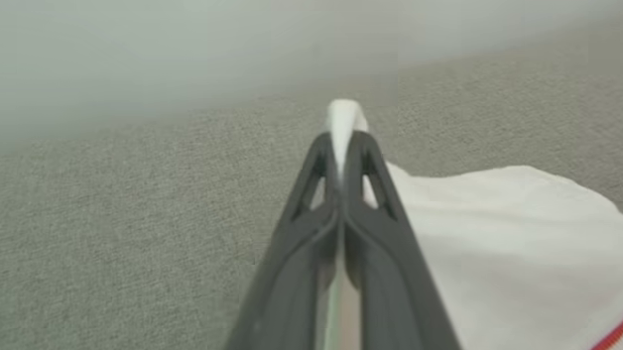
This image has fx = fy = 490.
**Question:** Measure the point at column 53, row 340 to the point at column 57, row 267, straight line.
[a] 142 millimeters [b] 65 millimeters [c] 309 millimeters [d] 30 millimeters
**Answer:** d

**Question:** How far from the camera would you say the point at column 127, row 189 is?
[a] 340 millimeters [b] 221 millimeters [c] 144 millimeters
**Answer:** b

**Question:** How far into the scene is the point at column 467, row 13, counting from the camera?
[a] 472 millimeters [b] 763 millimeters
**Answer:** a

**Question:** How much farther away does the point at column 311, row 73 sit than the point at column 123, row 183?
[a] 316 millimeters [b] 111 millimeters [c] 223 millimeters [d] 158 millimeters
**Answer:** c

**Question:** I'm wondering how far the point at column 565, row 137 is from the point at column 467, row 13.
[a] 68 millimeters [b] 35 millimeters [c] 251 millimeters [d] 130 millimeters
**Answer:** c

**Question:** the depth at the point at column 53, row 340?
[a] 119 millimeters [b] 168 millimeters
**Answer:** b

